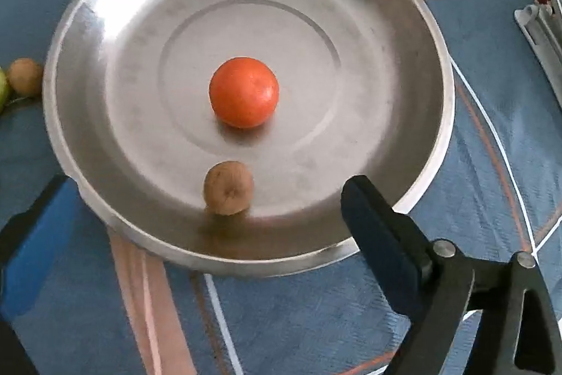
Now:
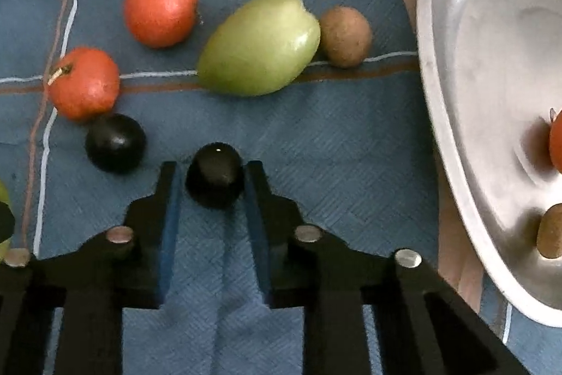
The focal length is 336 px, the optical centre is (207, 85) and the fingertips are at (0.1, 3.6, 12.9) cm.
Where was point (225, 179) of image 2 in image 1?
out of view
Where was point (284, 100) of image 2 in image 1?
[1, 125]
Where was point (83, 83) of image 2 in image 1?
out of view
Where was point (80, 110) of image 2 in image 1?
out of view
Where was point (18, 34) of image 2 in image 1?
out of view
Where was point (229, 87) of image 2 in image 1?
out of view
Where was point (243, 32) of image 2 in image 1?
out of view
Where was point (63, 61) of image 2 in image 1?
out of view
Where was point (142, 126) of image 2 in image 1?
out of view
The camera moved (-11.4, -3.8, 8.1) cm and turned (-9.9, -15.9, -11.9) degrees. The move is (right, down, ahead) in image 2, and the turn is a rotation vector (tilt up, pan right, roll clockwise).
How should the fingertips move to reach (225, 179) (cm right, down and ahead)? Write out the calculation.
Match in image 1: out of view, so can't triangulate
Depth: about 12.1 cm
Right of the camera = (x - centre x) * depth / focal length = (225 - 207) * 12.1 / 336 = 0.6 cm
Down from the camera = (y - centre y) * depth / focal length = (179 - 85) * 12.1 / 336 = 3.4 cm
Offset = (right, down, depth) - fingertips = (0.6, 3.4, 12.1) - (0.1, 3.6, 12.9) = (0.5, -0.2, -0.8) cm
Between the fingers? yes
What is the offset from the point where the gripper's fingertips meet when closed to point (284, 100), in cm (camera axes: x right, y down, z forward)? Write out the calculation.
Match in image 1: (1, 125)
Lens distortion: too large to triangulate
Depth: about 14.5 cm
Right of the camera = (x - centre x) * depth / focal length = (284 - 207) * 14.5 / 336 = 3.3 cm
Down from the camera = (y - centre y) * depth / focal length = (100 - 85) * 14.5 / 336 = 0.6 cm
Offset = (right, down, depth) - fingertips = (3.3, 0.6, 14.5) - (0.1, 3.6, 12.9) = (3.2, -3.0, 1.6) cm
Between the fingers? no
